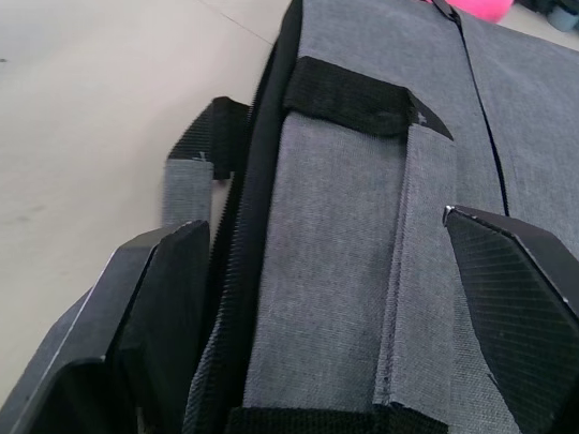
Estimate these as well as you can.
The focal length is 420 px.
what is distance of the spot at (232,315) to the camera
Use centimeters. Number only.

10.1

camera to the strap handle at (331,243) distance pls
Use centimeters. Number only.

12.0

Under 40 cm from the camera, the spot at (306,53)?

Yes

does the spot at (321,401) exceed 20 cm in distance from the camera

No

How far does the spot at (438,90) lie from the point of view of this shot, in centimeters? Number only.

17.9

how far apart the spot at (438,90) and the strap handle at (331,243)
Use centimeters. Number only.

9.9

